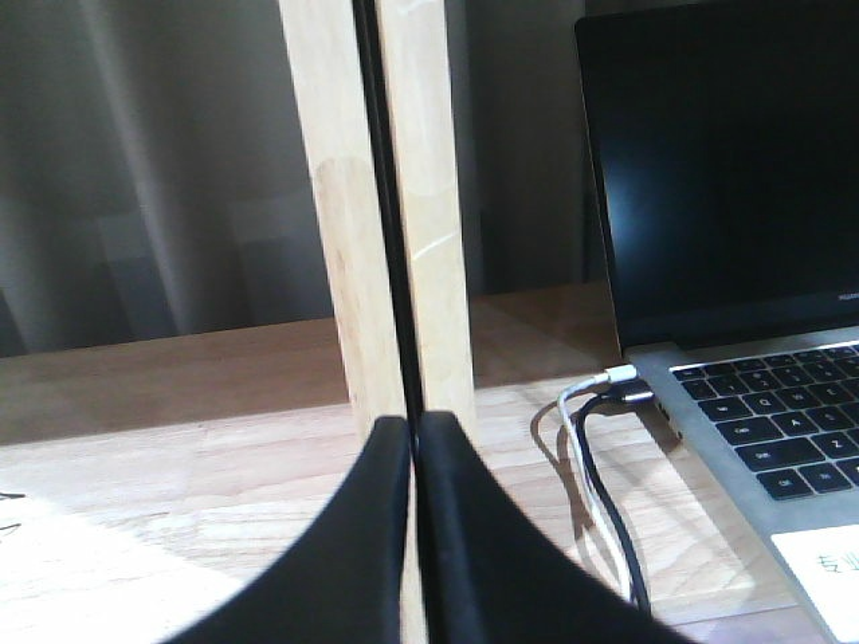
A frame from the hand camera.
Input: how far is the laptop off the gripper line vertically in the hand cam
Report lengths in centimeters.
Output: 2.7 up
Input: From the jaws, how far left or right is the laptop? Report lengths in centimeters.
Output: 20.1 right
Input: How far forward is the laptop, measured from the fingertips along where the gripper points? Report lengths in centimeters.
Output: 33.6
